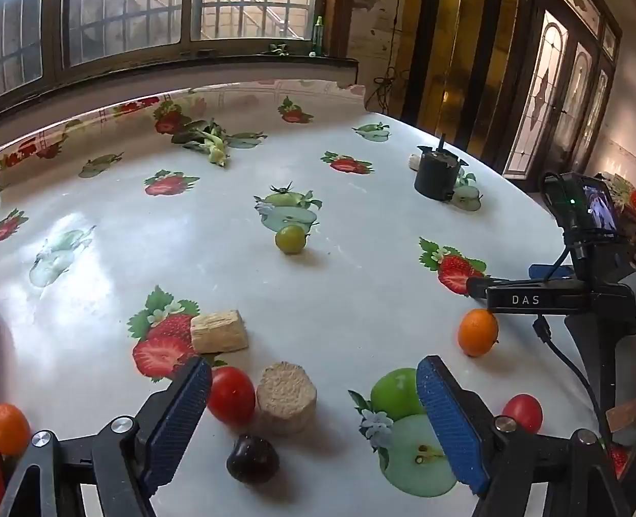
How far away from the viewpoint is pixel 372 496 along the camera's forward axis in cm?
13.5

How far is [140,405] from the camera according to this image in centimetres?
16.0

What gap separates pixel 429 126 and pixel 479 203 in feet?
3.714

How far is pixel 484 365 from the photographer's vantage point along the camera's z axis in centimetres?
21.0

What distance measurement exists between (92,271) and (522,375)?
15.39 inches

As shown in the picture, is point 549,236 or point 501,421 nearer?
point 501,421

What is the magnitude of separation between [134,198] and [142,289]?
174mm

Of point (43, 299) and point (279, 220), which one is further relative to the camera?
point (279, 220)

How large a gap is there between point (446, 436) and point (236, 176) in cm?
39.6

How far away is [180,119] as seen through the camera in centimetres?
54.6

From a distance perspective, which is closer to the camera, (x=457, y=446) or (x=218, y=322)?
(x=457, y=446)

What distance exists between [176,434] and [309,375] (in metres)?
0.128

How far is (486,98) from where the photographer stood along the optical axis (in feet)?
4.152

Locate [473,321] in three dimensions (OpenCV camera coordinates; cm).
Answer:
(11.5, 4.5, 20.9)

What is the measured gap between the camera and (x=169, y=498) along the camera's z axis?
119mm

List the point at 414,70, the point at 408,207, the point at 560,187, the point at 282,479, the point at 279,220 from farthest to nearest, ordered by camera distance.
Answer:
the point at 414,70, the point at 408,207, the point at 279,220, the point at 560,187, the point at 282,479

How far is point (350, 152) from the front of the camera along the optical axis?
20.46 inches

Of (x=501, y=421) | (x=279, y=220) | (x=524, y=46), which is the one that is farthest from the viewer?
(x=524, y=46)

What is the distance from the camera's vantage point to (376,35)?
1231 mm

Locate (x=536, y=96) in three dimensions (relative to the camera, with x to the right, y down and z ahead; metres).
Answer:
(1.911, -1.450, 1.986)

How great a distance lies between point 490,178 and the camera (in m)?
0.415

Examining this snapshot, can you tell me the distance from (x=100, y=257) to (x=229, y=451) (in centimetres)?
22.7

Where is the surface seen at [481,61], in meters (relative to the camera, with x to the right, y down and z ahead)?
(0.754, -0.920, 1.098)
